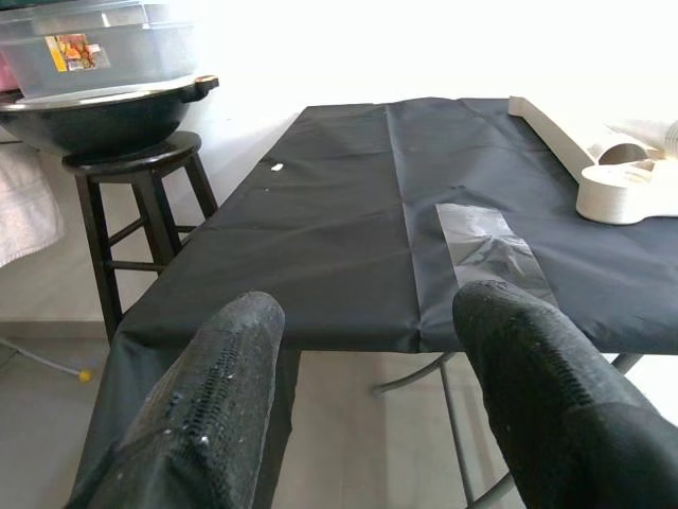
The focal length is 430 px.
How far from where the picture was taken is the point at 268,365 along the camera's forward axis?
8.5cm

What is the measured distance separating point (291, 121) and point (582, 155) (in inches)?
26.75

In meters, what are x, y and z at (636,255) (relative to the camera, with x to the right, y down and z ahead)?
(0.229, -0.001, 0.339)

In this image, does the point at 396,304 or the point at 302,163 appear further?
the point at 302,163

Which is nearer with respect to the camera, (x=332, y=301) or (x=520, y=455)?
(x=520, y=455)

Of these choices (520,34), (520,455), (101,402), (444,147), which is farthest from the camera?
(520,34)

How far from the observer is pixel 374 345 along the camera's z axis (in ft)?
0.920

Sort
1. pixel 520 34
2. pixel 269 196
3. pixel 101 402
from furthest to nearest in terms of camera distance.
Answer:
pixel 520 34
pixel 269 196
pixel 101 402

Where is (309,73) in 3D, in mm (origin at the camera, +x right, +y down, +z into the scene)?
(-80, -403, 948)

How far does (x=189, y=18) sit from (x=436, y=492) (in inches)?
41.16

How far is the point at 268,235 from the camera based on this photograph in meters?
0.412

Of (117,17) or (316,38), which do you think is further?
(316,38)

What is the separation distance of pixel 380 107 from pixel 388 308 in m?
0.720

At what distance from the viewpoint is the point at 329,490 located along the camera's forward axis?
2.859ft

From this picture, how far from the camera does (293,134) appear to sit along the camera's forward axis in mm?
766

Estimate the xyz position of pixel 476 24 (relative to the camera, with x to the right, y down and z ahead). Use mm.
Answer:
(271, -483, 893)

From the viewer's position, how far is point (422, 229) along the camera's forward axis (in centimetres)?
39.9

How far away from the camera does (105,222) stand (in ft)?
3.005

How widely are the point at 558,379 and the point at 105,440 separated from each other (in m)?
0.318

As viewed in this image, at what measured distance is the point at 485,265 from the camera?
0.335 metres

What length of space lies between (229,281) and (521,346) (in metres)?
0.300

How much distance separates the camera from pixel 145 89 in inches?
29.19

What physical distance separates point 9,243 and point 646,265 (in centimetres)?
103.9
